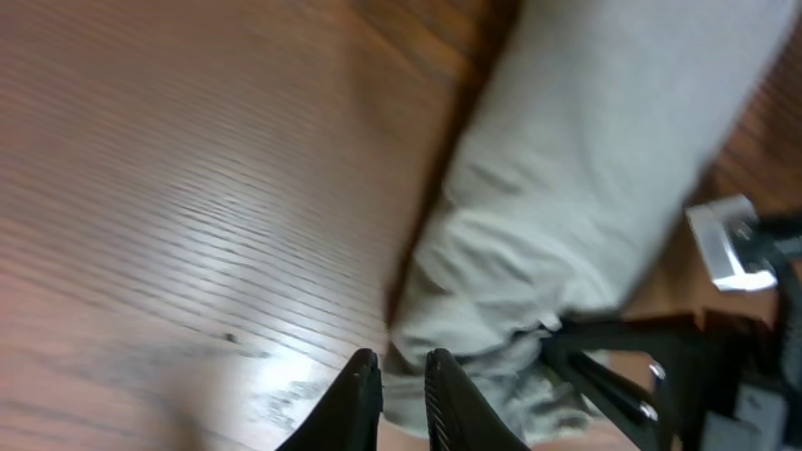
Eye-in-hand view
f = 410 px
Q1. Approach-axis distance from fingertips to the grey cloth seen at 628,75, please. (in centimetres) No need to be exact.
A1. 15

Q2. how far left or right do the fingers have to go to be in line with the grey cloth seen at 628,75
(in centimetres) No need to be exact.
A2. right 12

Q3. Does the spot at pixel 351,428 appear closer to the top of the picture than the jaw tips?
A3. no

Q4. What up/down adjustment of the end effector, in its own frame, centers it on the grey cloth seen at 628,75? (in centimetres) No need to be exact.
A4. up 5

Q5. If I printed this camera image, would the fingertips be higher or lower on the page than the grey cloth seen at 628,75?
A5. lower

